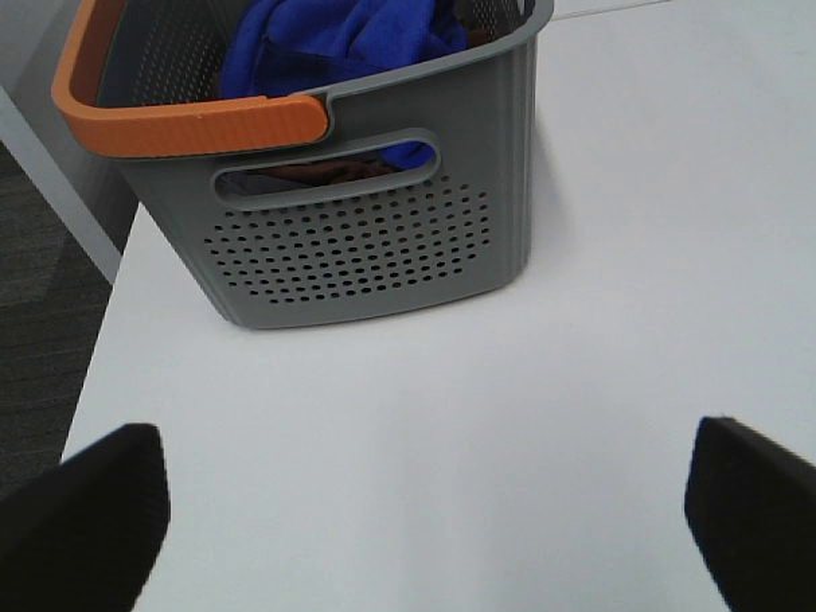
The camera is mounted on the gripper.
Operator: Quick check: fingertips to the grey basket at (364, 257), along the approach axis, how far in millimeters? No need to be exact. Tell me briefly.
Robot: 288 mm in the pointing direction.
